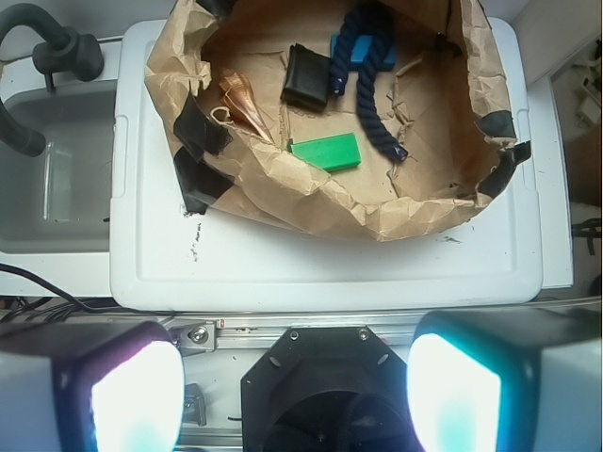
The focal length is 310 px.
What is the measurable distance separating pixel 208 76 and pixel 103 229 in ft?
0.61

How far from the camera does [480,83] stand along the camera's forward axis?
0.19 metres

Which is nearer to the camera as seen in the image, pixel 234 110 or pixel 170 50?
pixel 170 50

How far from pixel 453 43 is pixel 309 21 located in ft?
0.46

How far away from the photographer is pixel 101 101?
31.0cm

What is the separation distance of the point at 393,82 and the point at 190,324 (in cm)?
30.4

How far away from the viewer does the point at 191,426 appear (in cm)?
27.8

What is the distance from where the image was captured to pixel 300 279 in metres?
0.29

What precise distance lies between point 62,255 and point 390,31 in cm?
38.3

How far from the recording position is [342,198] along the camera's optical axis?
0.570 feet

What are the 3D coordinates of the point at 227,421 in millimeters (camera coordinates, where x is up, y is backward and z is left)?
(-176, -278, 54)

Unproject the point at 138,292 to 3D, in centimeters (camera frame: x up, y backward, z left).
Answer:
(-5.8, -28.8, 13.9)

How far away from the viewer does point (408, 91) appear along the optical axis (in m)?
0.30

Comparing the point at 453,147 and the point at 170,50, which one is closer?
the point at 170,50

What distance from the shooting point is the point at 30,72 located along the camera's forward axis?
317mm

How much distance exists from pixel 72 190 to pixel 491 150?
1.198 ft

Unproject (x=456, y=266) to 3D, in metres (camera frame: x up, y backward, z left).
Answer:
(-0.033, -0.283, -0.158)

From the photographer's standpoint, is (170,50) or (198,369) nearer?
(170,50)

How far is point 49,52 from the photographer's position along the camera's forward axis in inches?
10.48

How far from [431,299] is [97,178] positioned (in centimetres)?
34.4

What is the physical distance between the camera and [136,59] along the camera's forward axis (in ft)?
1.01
